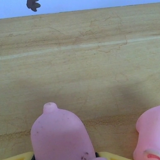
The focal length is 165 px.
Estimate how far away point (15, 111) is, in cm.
11.7
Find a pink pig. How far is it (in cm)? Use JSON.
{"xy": [61, 153], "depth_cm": 7.4}
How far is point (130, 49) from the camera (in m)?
0.14
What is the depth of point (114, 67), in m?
0.14
